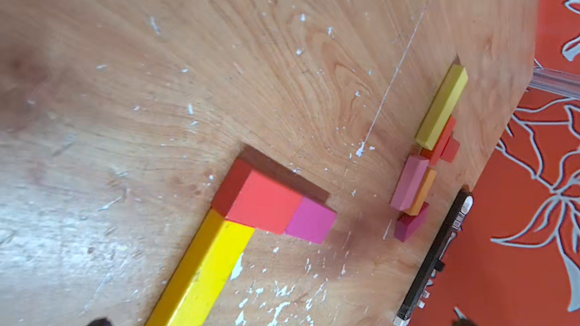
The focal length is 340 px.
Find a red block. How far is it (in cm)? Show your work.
Pixel: (255, 202)
Opposite edges: (243, 224), (270, 178)
Apparent size = sqrt((270 - 243)^2 + (224 - 178)^2) = 53 px
True size ≈ 3.0 cm
Depth = focal length * true size / apparent size = 340 * 3.0 / 53 = 19.2 cm
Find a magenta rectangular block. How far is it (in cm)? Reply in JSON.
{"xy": [312, 221], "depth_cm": 25.4}
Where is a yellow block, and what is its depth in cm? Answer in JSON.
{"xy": [221, 238], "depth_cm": 18.9}
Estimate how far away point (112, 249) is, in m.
0.160
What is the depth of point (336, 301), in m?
0.392
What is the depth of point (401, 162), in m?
0.376
